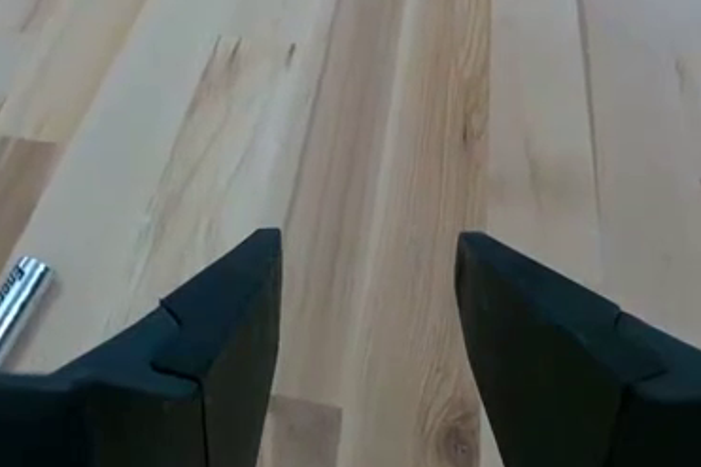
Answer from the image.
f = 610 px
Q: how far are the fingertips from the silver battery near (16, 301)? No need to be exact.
Looks like 149 millimeters.

